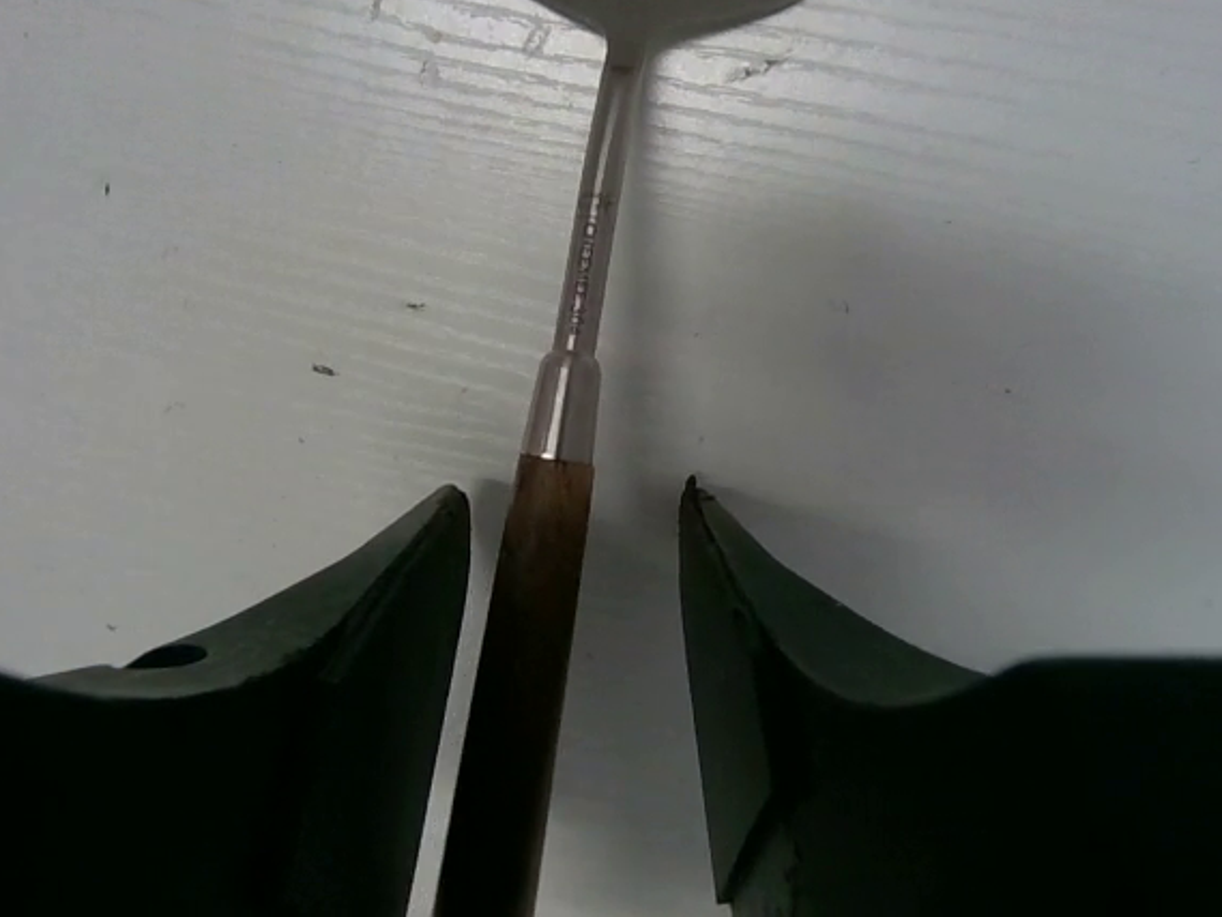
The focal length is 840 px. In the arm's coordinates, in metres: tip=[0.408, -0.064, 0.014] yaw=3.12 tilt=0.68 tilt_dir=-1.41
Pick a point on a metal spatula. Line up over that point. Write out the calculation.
Metal spatula: at (591, 233)
Where the gripper would land: (572, 508)
Gap right in the picture ≈ 0.004 m
Gap up in the picture ≈ 0.048 m
Picture right, in the arm's axes = (cos(yaw), sin(yaw)) = (cos(3.12), sin(3.12)) = (-1.000, 0.022)
Picture up, in the arm's axes = (-sin(yaw), cos(yaw)) = (-0.022, -1.000)
Move = gap right × picture right + gap up × picture up = 0.004 × (-1.000, 0.022) + 0.048 × (-0.022, -1.000) = (-0.005, -0.048) m
Target = tip + move = (0.408, -0.064) + (-0.005, -0.048) = (0.403, -0.112) m
Distance to move = √((-0.005)² + (-0.048)²) = 0.048 m
Lined up to begin with (within 0.02 m)? 0.048 ≥ 0.02, so no
